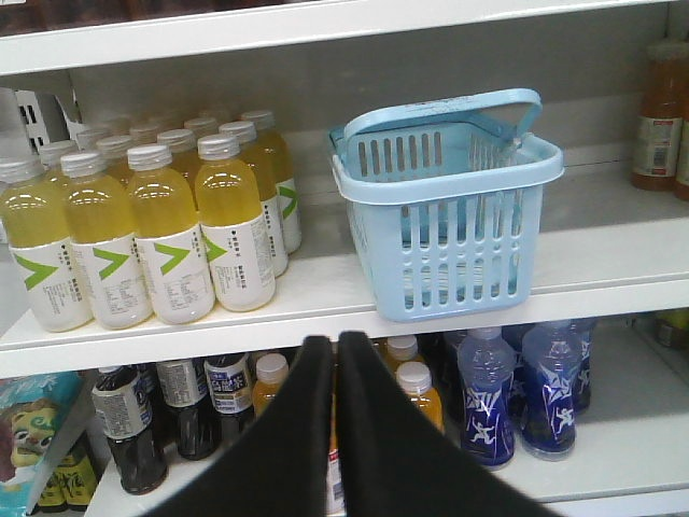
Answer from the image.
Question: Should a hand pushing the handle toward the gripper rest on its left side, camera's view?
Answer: no

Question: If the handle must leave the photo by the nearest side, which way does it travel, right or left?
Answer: right

